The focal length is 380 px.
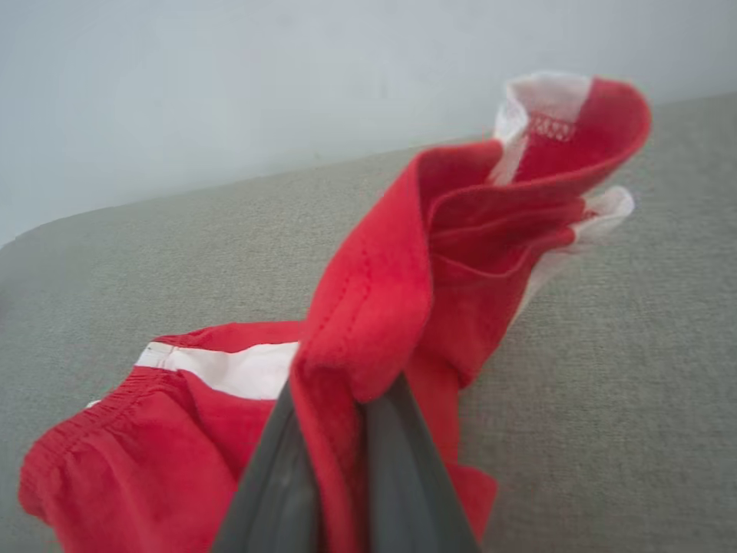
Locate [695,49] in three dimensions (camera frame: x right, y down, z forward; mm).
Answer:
(320, -222, 358)

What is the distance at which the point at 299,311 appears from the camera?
0.23 metres

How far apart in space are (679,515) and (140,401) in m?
0.24

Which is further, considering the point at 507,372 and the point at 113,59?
the point at 113,59

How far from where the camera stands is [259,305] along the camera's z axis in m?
0.24

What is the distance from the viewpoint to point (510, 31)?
0.37 meters

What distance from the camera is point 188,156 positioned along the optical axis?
0.54 meters

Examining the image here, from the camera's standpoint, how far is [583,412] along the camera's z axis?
157 millimetres

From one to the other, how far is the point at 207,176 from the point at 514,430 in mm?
551

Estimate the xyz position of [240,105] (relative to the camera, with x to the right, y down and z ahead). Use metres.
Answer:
(-0.162, -0.217, 0.470)

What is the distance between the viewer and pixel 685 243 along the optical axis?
19.4 cm

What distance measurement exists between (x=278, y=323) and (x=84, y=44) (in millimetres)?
471

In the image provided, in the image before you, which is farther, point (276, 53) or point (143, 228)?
point (276, 53)

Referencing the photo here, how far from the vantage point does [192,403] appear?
0.659 ft

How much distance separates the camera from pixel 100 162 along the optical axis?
1.868 ft

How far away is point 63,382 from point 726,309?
38.3cm

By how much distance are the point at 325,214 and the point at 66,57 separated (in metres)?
0.44

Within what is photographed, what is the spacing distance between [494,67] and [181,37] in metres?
0.35

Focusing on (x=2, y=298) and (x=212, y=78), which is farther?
(x=212, y=78)

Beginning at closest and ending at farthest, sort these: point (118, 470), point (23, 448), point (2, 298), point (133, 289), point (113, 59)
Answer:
point (118, 470) < point (23, 448) < point (133, 289) < point (2, 298) < point (113, 59)

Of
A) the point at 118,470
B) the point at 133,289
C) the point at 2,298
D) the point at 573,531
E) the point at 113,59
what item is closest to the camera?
the point at 573,531

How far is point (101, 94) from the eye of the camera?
48.0cm

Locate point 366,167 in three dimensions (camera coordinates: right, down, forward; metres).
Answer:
(-0.002, -0.095, 0.329)
